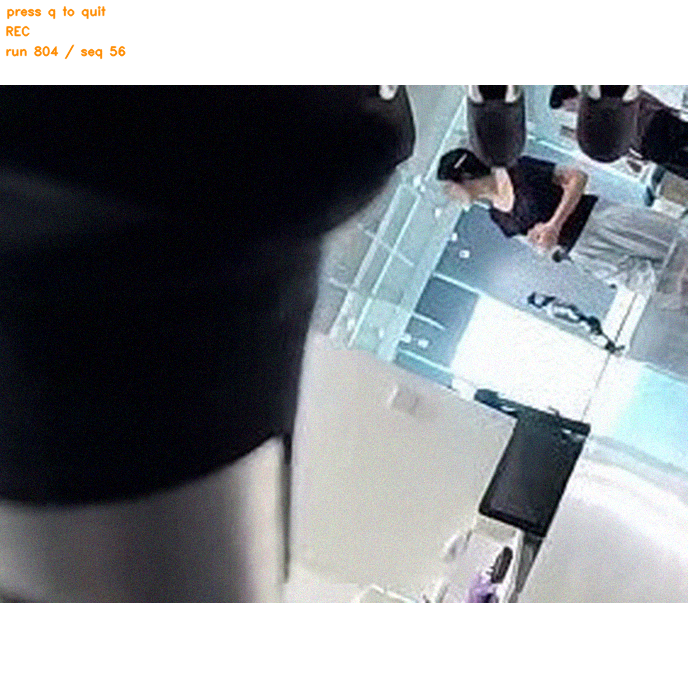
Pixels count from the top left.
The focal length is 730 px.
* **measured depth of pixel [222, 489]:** 7.3 centimetres.
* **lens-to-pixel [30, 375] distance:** 6.2 centimetres.
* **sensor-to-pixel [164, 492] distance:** 7.0 centimetres.
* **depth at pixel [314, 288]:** 6.9 centimetres.
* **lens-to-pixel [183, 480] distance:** 7.0 centimetres.
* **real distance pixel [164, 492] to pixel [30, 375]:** 1.5 centimetres.
